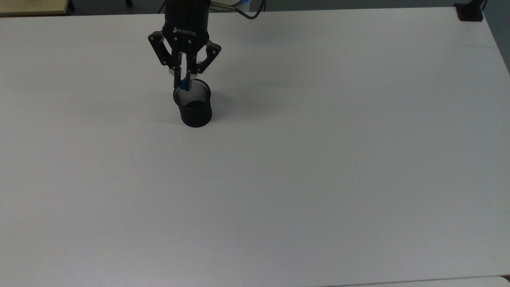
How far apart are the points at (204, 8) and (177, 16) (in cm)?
4.8
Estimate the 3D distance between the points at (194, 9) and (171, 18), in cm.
4.3
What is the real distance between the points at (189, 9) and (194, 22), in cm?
2.2
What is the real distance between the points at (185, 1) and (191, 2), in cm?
1.0
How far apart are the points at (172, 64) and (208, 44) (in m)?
0.08
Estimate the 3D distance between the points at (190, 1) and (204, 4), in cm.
2.5
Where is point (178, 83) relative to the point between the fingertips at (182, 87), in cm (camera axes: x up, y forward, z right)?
0.9, 0.1, -0.7
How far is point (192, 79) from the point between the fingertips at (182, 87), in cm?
3.3
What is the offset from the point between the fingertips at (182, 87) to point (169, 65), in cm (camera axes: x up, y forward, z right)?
3.7, -2.9, -1.9
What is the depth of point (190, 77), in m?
0.68
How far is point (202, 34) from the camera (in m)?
0.63
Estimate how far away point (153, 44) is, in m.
0.65
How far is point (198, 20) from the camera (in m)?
0.60
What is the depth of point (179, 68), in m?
0.69
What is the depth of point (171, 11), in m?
0.59
